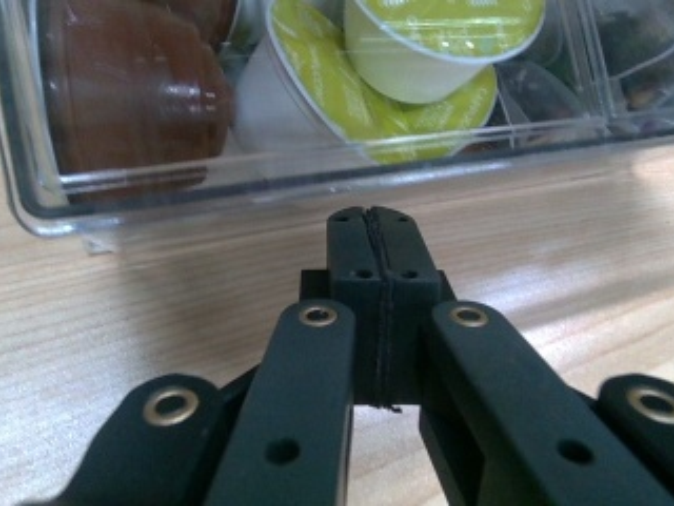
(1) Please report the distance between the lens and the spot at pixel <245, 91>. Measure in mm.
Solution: 103 mm
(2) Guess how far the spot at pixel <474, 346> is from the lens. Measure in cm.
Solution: 7 cm
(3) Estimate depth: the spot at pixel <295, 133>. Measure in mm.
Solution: 100 mm
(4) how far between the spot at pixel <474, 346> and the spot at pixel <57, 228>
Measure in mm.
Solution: 69 mm
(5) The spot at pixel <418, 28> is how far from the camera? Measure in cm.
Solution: 10 cm
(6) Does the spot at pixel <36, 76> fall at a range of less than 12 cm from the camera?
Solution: Yes
